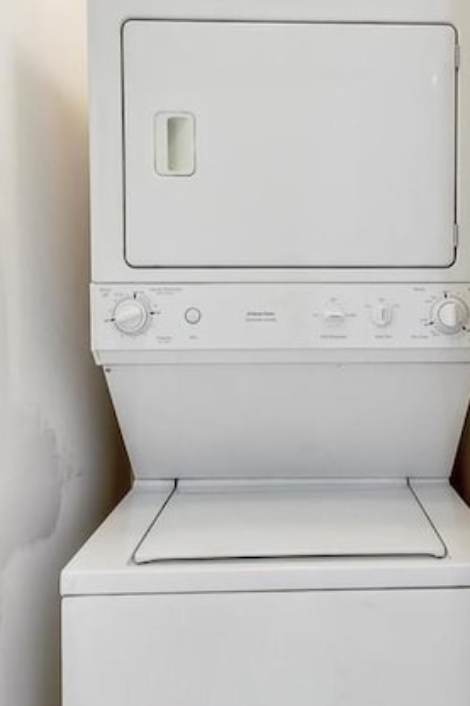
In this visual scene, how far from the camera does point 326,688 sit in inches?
61.6

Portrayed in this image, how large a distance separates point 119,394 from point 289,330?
1.40 ft

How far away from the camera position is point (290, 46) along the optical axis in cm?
193

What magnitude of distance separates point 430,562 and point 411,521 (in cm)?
25

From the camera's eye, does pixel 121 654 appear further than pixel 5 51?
No

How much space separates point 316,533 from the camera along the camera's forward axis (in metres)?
1.74

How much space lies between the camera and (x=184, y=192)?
1.94 meters

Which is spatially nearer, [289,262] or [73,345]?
[289,262]

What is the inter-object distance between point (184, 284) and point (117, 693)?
2.77 ft

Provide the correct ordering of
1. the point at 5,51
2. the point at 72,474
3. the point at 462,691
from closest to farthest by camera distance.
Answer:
1. the point at 462,691
2. the point at 5,51
3. the point at 72,474

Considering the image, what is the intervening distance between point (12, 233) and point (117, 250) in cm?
21

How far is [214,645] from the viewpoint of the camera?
5.17ft

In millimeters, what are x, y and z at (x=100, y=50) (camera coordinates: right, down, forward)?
(-273, -629, 1953)

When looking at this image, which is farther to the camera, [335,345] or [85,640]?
[335,345]

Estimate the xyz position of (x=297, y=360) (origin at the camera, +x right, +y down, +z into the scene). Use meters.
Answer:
(0.14, 0.02, 1.95)

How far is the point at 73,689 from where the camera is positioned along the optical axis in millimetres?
1585

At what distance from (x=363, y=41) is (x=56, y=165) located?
80cm

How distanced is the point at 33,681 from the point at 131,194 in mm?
1063

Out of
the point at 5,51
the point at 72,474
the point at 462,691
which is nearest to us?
the point at 462,691

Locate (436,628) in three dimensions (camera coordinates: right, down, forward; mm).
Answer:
(375, 513, 1570)

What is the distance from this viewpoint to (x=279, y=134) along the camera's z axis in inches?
76.0

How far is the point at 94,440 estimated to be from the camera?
244cm

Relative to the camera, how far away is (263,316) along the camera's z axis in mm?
1910
